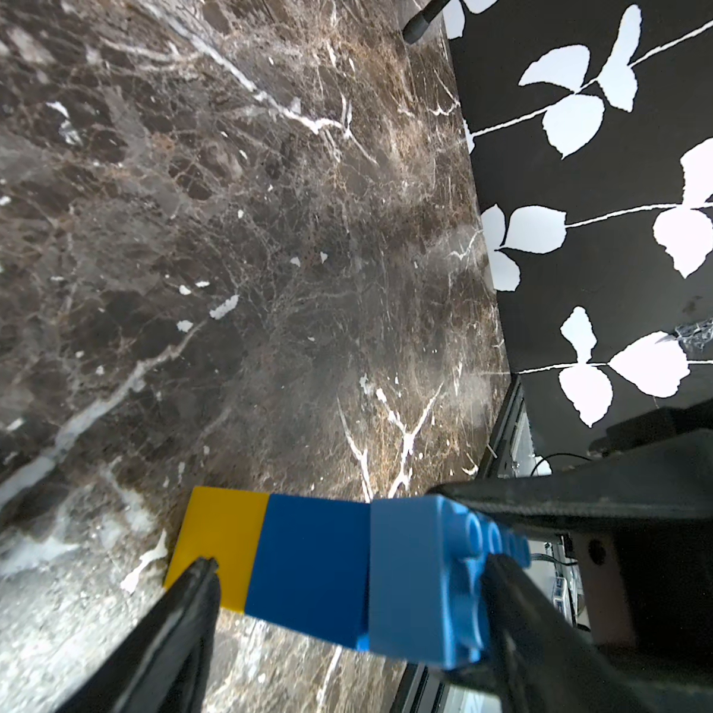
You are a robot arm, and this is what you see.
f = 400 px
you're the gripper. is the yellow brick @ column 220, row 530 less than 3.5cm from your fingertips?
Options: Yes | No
No

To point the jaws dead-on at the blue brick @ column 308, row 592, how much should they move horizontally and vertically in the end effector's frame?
0.9cm to the left, then 1.3cm down

